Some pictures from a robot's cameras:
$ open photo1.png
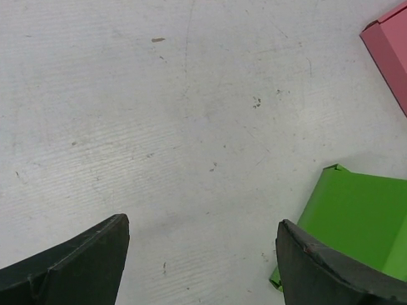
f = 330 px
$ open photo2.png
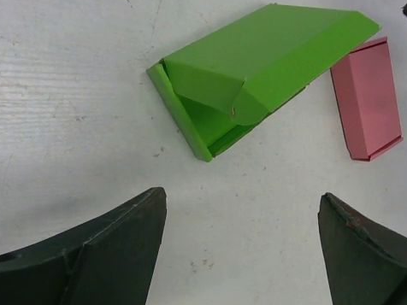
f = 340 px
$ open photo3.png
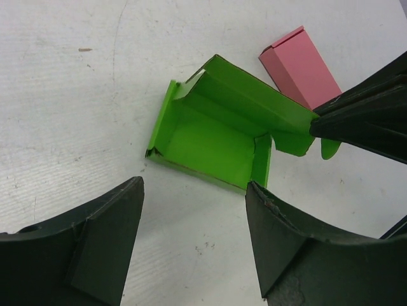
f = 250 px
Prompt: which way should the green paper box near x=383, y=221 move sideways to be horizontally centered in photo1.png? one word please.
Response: left

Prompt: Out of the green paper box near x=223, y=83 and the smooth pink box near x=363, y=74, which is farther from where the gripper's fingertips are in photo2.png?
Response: smooth pink box

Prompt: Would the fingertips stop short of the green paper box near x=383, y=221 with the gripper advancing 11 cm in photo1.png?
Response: No

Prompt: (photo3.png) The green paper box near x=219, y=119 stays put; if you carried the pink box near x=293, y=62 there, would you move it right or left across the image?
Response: left

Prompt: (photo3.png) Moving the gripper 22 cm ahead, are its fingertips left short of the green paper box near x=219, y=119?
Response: No

